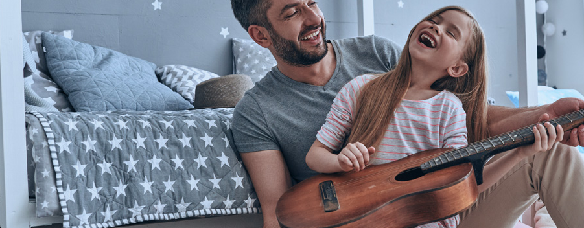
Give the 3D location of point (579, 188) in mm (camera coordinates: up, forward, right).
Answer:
(-155, 1357, 595)

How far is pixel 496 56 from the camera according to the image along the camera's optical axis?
3.60 m

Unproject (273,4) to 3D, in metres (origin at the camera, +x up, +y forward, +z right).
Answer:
(0.26, 1.60, -0.04)

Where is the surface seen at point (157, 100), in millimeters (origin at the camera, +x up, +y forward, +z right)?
(48, 2360, -457)

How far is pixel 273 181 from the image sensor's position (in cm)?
154

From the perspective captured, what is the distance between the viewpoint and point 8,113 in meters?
1.44

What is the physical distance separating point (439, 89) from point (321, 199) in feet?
1.26

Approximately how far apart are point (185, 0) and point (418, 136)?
163 centimetres

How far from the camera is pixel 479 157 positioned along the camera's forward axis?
1295mm

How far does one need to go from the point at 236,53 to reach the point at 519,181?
5.28 feet

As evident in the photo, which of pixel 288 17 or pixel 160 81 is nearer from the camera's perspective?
pixel 288 17

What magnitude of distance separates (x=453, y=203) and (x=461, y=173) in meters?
0.06

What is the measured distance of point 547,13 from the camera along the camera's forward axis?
12.5 feet

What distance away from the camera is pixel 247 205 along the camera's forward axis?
62.4 inches

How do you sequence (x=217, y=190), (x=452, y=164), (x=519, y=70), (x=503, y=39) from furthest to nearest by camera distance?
(x=503, y=39) > (x=519, y=70) > (x=217, y=190) > (x=452, y=164)

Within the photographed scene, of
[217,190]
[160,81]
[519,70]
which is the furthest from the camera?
[160,81]

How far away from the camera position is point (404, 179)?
132cm

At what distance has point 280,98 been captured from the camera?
5.28 ft

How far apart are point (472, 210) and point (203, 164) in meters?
0.63

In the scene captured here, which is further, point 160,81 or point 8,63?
point 160,81

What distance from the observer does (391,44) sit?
1760 mm

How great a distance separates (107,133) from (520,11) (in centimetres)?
124
